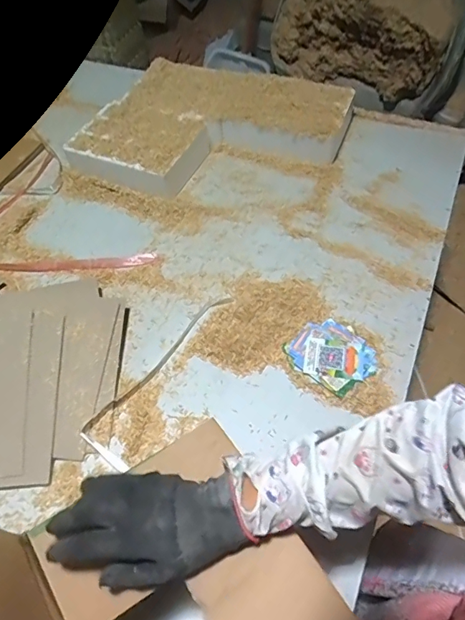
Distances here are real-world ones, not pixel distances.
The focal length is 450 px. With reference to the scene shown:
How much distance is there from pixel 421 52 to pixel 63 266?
1.329 metres

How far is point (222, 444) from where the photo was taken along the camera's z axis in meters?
0.431

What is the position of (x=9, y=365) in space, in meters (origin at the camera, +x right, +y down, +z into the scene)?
(-0.319, 0.080, 0.645)

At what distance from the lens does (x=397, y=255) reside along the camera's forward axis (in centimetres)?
78.1

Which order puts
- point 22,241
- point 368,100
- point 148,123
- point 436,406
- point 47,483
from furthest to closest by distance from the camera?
point 368,100, point 148,123, point 22,241, point 47,483, point 436,406

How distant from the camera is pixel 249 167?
953 millimetres

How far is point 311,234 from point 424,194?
0.252m

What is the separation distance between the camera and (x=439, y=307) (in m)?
1.584

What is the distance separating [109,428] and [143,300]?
0.226 m

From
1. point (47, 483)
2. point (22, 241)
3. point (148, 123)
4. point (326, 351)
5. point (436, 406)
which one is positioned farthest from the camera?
point (148, 123)

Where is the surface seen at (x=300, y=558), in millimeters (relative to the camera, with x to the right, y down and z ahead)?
(55, 203, 369)

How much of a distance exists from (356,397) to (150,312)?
350 mm

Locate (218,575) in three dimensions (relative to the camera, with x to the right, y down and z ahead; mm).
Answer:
(-11, 215, 365)

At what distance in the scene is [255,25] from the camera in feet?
7.475

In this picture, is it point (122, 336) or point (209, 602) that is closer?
point (209, 602)

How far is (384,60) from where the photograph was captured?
5.094ft

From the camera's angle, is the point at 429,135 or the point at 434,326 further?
the point at 434,326

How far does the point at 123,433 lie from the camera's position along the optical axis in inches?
24.57

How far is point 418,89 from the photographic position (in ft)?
5.045

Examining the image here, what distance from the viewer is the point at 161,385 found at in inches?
26.17

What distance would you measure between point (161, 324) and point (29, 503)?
1.010 ft

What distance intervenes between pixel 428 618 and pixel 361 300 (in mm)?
439
